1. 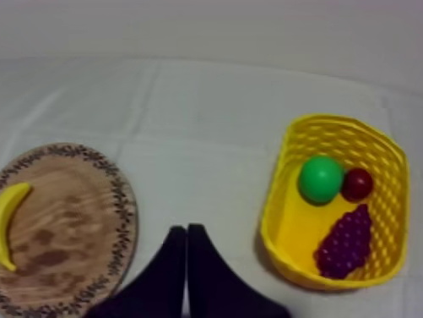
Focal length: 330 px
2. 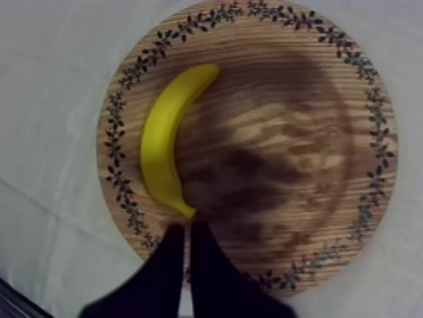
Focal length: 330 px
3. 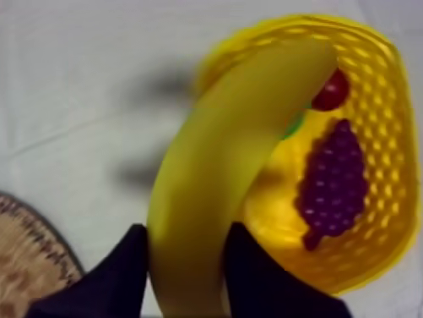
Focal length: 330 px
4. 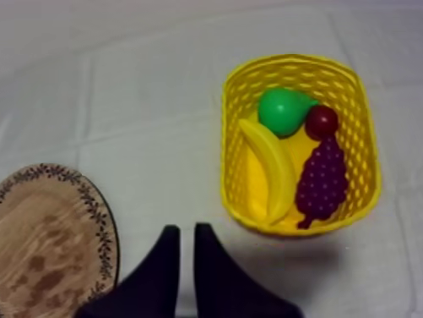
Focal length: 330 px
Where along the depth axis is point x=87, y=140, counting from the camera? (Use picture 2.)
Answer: Roughly 34.6 cm from the viewpoint.
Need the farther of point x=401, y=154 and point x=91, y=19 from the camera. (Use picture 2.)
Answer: Point x=91, y=19 sits farther back.
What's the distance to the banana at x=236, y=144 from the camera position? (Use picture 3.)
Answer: Maybe 9.7 cm.
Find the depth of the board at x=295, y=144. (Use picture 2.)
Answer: I'd estimate 30.9 cm.
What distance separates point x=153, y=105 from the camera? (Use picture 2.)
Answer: Looks like 32.8 cm.
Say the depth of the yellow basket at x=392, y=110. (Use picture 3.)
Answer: 26.4 cm, roughly.
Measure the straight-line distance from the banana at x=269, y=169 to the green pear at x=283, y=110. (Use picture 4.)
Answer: 8.1 cm or so.
